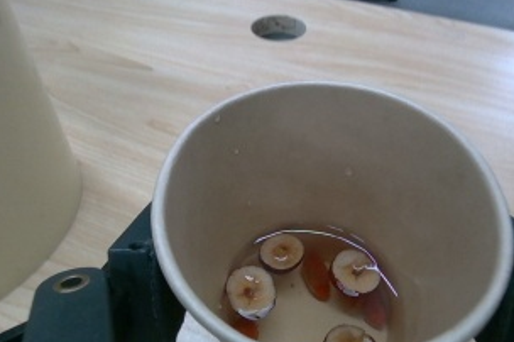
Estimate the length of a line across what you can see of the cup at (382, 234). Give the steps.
True size ≈ 6.6 cm
Endpoints: (154, 234), (511, 234)
Size in pixels = 511 - 154 = 357 px
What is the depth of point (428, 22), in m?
0.341
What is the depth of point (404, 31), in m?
0.329
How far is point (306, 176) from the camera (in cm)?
12.3
